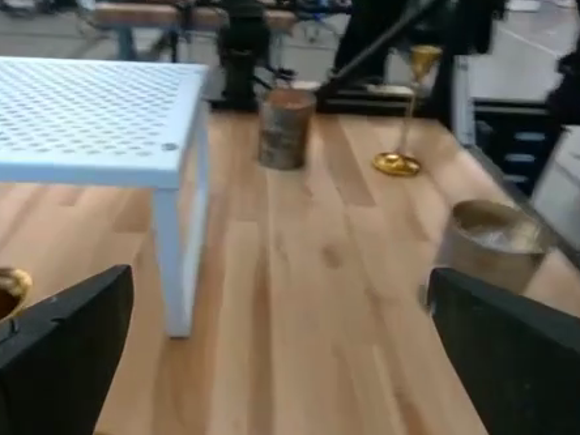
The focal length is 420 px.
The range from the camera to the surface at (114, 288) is 90mm.
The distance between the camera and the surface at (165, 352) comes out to 312mm.
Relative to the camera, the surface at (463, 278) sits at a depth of 101mm.
